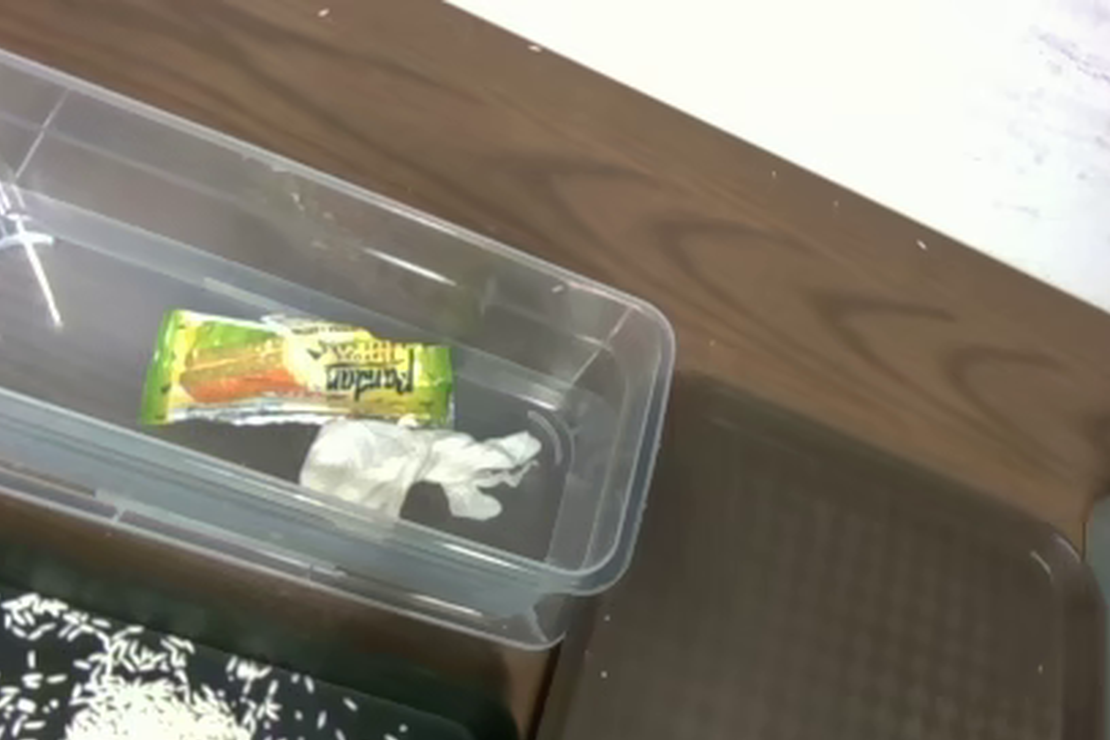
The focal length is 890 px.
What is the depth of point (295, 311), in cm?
42.8
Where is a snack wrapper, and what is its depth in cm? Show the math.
Location: (284, 368)
Edges: (151, 367), (450, 370)
Size in pixels = sqrt((450 - 151)^2 + (370 - 367)^2) = 299 px
Physical size ≈ 13.2 cm
Distance from the camera = focal length * physical size / size in pixels = 890 * 13.2 / 299 = 39.3 cm
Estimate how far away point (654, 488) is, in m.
0.462
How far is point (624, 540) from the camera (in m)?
0.334
